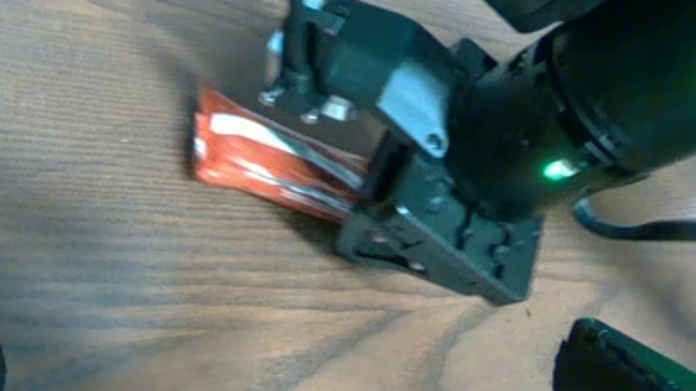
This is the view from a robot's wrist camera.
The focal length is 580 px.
Operator: Quick one: depth of the spot at pixel (124, 341)?
Robot: 229 millimeters
Operator: Any idea how far the spot at pixel (268, 29) is from the spot at pixel (366, 51)?
Robot: 182 millimeters
Operator: I want to know how far the spot at pixel (268, 29) is from the camera.
Robot: 373 millimeters
Operator: Find the distance between the spot at pixel (417, 316) and the spot at pixel (171, 375).
Robot: 139 millimeters
Operator: Give the depth of the spot at pixel (171, 375) relative to the camera.
Robot: 234 millimeters
